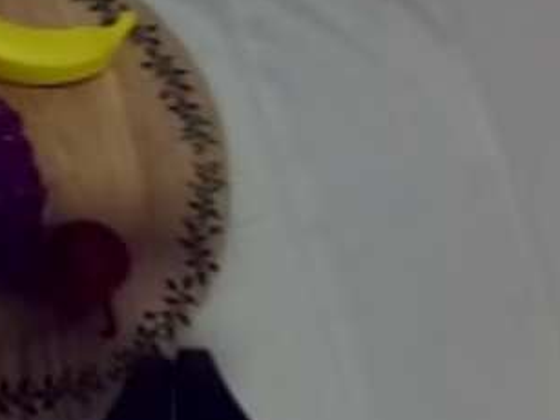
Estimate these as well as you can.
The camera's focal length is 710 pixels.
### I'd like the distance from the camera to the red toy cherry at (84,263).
36.2 centimeters

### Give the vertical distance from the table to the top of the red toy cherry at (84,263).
4.2 centimeters

